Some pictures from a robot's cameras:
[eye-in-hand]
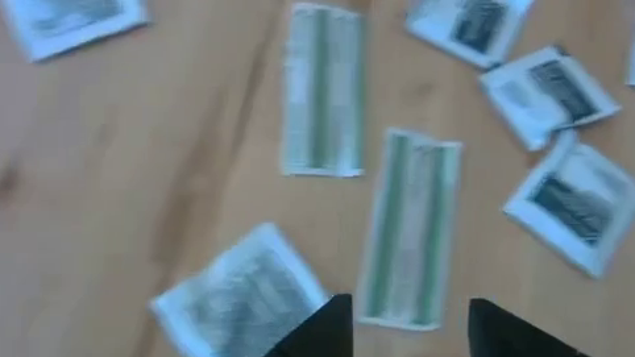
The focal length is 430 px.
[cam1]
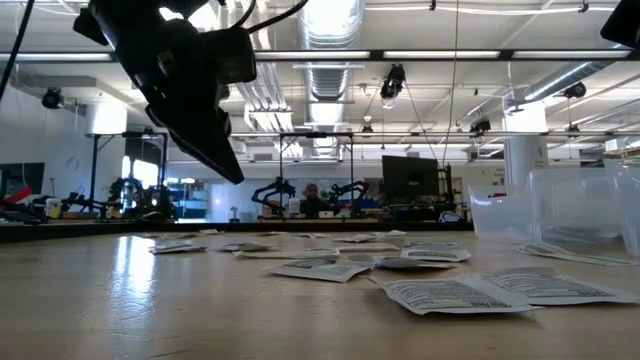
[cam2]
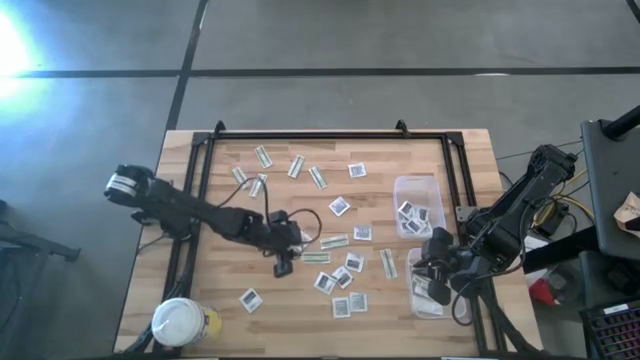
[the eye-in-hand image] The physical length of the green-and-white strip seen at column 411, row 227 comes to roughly 89 mm.
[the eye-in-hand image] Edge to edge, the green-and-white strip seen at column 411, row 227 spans 36 mm.
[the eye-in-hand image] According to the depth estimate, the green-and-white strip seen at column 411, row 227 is 188 mm from the camera.
